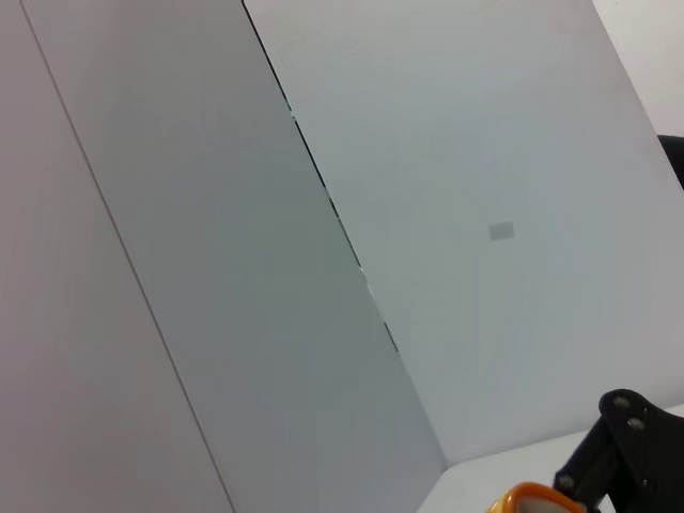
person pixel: Can't see any person
the point at (491, 248) z distance from camera: 34.0 inches
estimated depth of the wall panels at (353, 214): 36.9 inches
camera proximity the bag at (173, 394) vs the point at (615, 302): Not in frame
